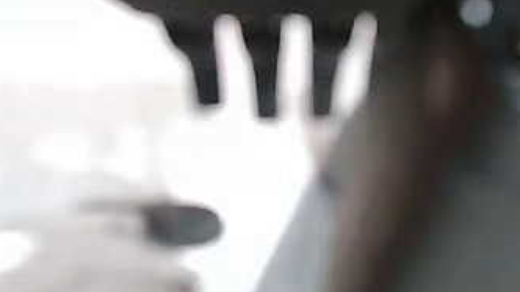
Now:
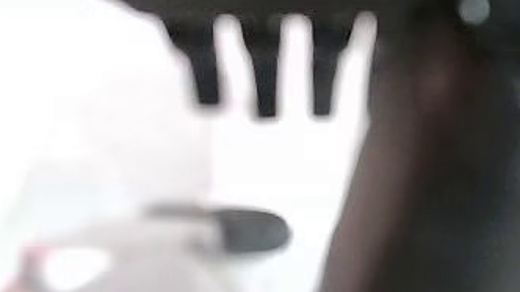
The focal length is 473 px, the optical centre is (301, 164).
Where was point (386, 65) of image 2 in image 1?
on the gripper
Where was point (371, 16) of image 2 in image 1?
on the gripper
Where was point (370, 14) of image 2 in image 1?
on the gripper
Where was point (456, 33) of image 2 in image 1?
on the gripper
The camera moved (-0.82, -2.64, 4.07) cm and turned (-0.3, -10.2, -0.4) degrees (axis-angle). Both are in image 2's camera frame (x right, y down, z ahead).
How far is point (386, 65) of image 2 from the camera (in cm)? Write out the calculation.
Same point in image 1: it moves with the camera, so can't triangulate
Estimated depth ≈ 6.7 cm
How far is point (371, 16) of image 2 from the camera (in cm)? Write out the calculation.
Same point in image 1: it moves with the camera, so can't triangulate
Estimated depth ≈ 6.5 cm
